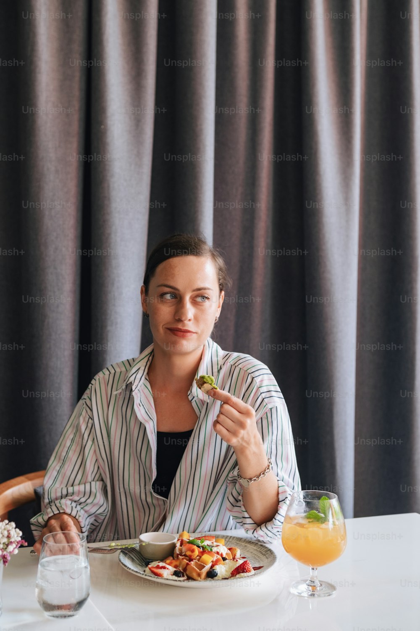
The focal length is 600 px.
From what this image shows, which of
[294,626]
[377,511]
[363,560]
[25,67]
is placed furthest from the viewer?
[377,511]

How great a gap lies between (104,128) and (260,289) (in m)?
0.80

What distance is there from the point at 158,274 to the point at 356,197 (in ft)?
3.54

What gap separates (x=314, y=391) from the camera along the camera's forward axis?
7.26 feet

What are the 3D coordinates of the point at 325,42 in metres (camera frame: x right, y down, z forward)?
(0.42, -1.00, 2.21)

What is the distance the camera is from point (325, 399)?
2188 mm

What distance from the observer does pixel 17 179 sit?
204cm

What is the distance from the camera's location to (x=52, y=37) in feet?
6.34

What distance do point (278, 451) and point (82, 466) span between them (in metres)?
0.45

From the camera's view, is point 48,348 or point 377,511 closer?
point 48,348

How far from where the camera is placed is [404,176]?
2.35 m

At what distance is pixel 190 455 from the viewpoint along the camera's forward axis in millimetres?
1394

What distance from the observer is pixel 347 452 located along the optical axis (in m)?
2.21

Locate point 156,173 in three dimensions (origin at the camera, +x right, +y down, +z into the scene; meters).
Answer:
(-0.19, -0.51, 2.17)

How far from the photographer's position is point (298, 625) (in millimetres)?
876

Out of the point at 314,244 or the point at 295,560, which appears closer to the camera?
the point at 295,560

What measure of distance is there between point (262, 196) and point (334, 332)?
564 millimetres

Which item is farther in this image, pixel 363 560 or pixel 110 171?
pixel 110 171

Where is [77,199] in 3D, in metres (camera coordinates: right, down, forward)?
(-0.44, -0.38, 2.00)

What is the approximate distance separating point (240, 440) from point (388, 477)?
143cm

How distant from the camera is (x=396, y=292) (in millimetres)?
2373

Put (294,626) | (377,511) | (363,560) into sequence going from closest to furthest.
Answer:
1. (294,626)
2. (363,560)
3. (377,511)

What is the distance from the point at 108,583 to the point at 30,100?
4.94 feet
